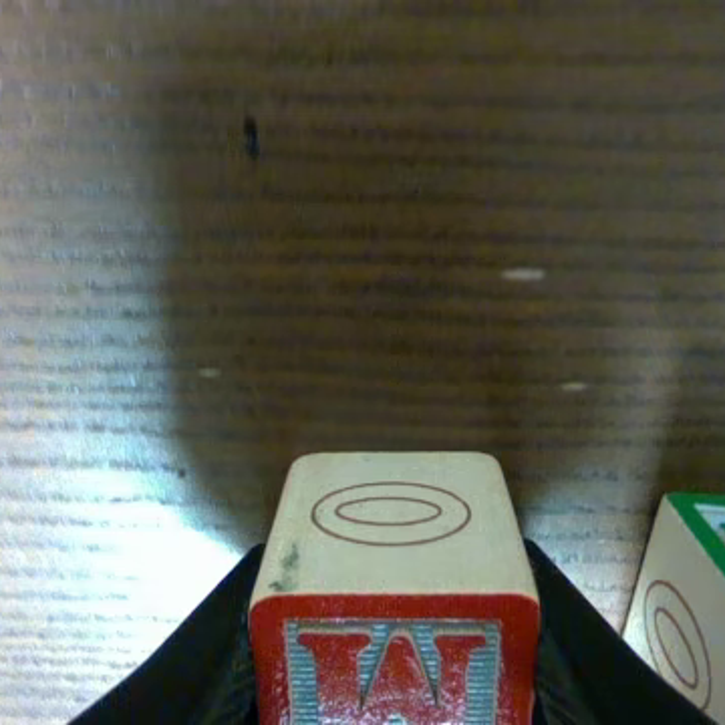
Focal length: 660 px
the block located at column 395, row 607 less than 5.8 centimetres from the end effector fingertips
[A] No
[B] Yes
-> [B]
